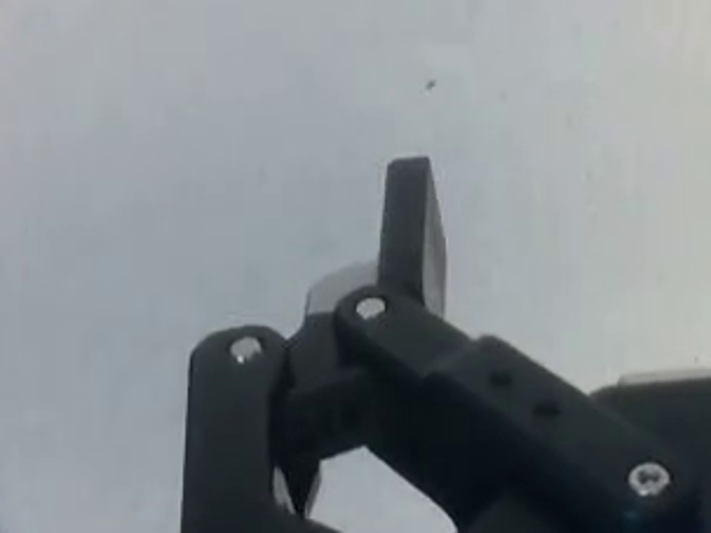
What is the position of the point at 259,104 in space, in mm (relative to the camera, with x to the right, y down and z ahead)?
(-29, -49, 446)

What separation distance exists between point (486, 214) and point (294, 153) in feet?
0.21

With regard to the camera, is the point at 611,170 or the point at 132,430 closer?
the point at 611,170

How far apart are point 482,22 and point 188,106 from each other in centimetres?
9.7

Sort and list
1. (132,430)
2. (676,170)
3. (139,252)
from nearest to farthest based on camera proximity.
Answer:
(676,170), (139,252), (132,430)

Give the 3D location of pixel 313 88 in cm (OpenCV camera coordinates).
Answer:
(-1.2, -5.4, 43.9)

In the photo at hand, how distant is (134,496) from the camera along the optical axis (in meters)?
0.56

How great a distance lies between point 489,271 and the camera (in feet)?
1.53

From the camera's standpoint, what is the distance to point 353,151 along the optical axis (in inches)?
17.71

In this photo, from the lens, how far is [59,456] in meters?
0.56

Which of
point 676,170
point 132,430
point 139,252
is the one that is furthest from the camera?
point 132,430

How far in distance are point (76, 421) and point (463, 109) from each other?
0.20 meters

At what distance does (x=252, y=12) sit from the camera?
0.43 metres

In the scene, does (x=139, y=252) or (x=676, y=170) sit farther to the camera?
(x=139, y=252)

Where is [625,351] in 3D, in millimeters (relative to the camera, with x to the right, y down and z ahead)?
(91, 28, 477)

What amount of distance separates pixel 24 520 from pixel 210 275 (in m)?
0.16

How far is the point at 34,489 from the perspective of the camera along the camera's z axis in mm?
571

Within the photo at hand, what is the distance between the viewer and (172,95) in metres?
0.45

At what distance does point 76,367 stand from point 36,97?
111 millimetres

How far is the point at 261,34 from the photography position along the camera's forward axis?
43.1 cm

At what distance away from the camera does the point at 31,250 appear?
497 mm

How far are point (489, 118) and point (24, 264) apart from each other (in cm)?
17.2
